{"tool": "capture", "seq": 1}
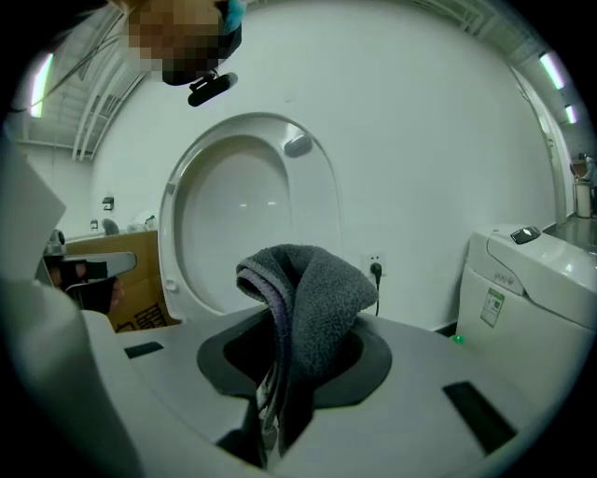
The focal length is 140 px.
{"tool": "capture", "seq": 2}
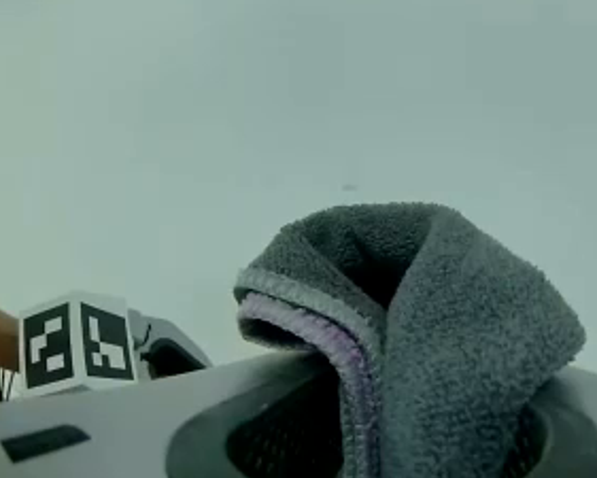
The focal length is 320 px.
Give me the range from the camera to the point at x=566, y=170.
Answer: Around 36.2 centimeters.
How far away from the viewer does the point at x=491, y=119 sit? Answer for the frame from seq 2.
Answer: Approximately 39.9 centimeters.
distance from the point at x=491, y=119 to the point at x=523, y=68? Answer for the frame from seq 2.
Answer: It's about 10.6 centimeters.
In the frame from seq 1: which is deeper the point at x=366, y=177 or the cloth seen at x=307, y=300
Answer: The point at x=366, y=177 lies farther out.
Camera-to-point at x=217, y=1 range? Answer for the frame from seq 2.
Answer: The camera is 56.5 centimeters from the point at x=217, y=1.
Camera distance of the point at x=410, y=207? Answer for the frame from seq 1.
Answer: Roughly 35.8 centimeters.
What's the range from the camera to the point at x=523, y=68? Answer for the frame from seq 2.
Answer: 36.8 centimeters from the camera.
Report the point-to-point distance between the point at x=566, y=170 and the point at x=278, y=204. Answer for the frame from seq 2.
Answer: Somewhere around 46.6 centimeters.
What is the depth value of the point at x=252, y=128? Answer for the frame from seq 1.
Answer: Around 19.3 centimeters.
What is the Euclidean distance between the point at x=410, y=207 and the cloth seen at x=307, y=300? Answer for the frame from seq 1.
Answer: Estimated: 45.5 centimeters.
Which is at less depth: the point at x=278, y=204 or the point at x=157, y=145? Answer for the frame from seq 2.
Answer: It looks like the point at x=278, y=204 is nearer.
